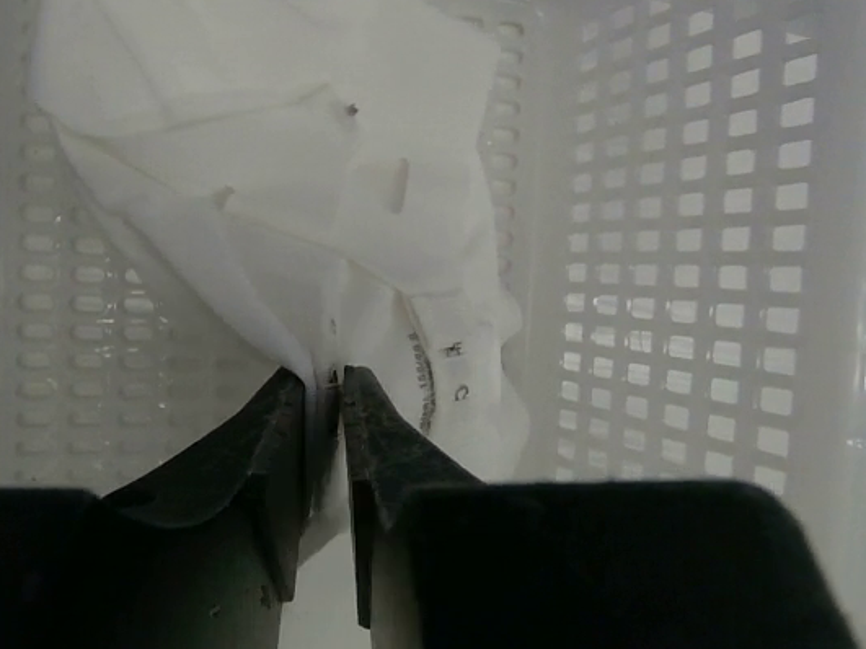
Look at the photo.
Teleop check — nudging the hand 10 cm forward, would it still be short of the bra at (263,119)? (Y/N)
N
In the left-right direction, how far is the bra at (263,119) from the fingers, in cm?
1.8 cm to the left
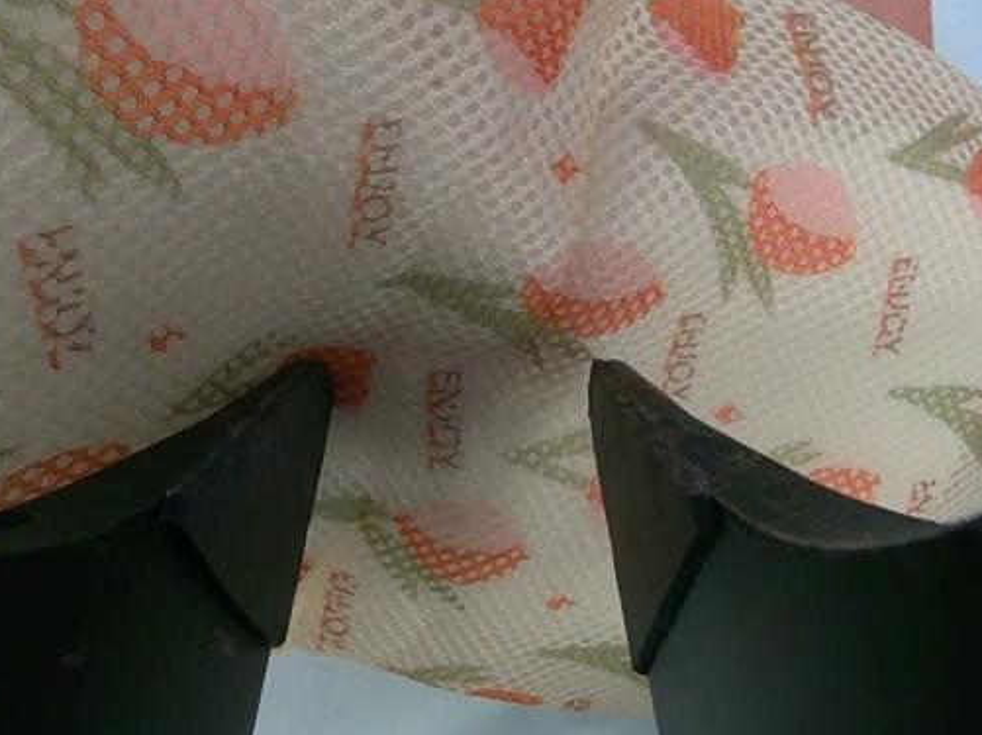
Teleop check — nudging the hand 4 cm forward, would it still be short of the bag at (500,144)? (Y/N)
N
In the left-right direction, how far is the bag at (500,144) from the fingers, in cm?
0.9 cm to the right
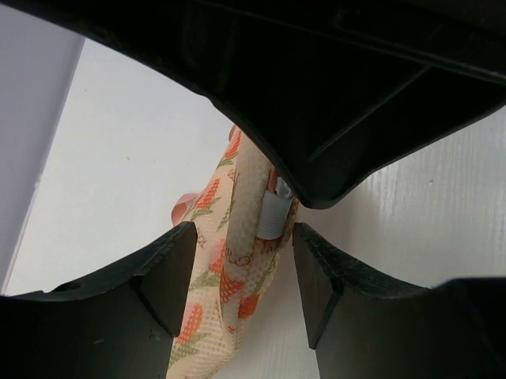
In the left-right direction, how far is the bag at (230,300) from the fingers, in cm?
0.7 cm to the left
